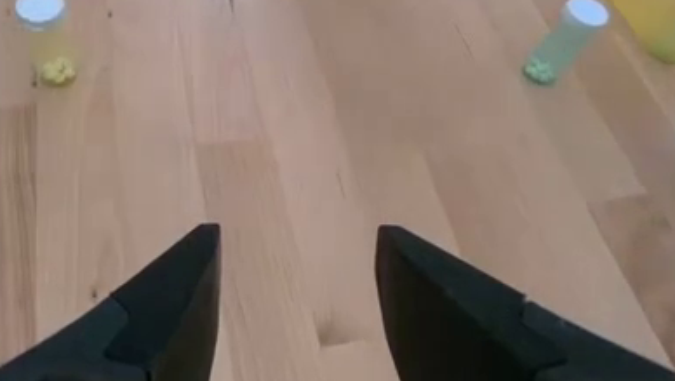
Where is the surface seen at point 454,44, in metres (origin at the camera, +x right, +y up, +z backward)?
(0.085, 0.109, -0.428)

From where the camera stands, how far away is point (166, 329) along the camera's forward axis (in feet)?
0.21

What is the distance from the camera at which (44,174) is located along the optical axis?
0.31 m

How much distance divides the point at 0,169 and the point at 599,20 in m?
0.38

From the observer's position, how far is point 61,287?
0.931 feet

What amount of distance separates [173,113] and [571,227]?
0.26m

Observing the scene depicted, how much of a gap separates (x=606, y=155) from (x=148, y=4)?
1.094 ft

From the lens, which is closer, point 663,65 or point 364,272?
point 364,272

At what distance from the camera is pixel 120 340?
61 mm

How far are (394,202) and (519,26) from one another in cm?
19.5

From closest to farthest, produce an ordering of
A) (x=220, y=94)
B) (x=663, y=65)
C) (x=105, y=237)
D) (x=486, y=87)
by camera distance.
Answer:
(x=105, y=237), (x=220, y=94), (x=486, y=87), (x=663, y=65)

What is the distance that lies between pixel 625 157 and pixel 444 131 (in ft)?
0.41

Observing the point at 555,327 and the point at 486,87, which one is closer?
the point at 555,327

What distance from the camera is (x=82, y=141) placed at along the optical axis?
326 millimetres

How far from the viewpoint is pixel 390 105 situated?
388 mm

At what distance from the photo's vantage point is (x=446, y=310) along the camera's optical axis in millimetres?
78

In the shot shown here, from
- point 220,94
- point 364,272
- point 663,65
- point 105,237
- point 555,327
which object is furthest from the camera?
point 663,65

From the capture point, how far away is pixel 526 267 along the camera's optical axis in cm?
35.2

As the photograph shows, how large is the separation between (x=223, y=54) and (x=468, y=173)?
0.18 metres

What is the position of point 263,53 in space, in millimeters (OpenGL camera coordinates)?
(-52, 96, -387)

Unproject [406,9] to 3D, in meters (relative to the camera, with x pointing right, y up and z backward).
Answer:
(0.051, 0.139, -0.435)

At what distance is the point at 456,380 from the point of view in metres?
0.08

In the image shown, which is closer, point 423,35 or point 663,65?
point 423,35
